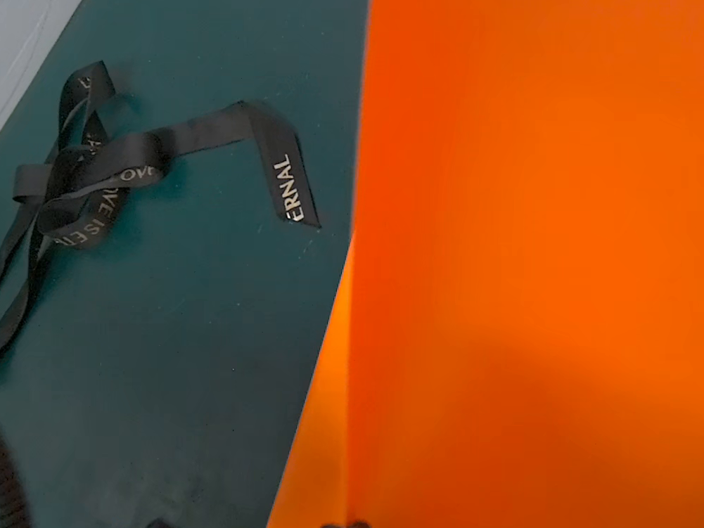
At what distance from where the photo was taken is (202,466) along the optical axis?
0.253 meters

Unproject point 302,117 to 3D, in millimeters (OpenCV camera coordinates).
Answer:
(-33, -92, 323)

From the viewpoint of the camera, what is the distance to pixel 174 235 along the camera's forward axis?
0.329 metres

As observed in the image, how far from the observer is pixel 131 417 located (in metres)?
0.284

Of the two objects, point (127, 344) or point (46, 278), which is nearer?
point (127, 344)

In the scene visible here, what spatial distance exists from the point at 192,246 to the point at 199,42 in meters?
0.187

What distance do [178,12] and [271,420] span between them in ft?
1.197

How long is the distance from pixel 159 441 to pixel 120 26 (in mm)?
389

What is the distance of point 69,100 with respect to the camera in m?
0.403

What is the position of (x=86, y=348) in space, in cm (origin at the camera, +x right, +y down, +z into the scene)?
(-18.5, 5.6, 32.1)

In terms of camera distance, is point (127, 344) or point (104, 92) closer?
point (127, 344)

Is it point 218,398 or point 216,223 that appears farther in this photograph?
point 216,223

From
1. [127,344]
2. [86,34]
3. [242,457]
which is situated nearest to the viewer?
[242,457]

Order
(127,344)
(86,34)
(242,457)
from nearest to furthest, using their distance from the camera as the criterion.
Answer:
(242,457)
(127,344)
(86,34)

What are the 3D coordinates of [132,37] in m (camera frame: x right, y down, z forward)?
(-0.208, -0.200, 0.449)

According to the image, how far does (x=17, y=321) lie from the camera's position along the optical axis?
0.351m

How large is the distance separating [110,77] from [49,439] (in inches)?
12.00

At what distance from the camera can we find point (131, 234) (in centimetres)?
34.6

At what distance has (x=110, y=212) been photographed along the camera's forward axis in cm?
35.0

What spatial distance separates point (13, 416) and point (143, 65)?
292mm

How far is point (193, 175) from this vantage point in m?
0.344

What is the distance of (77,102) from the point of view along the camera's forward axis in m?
0.395

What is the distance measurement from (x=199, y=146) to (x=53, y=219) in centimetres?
12.0
